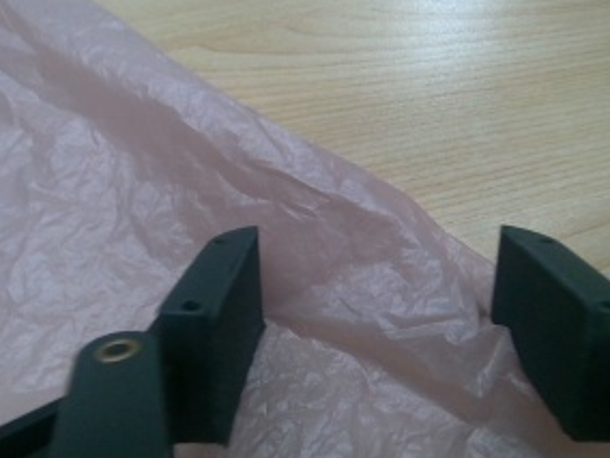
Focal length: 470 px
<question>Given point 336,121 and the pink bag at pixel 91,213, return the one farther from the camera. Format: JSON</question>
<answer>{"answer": "point 336,121"}</answer>
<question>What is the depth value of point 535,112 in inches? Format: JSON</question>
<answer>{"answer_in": 5.7}</answer>
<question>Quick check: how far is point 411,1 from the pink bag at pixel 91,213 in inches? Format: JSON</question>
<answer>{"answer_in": 5.3}</answer>
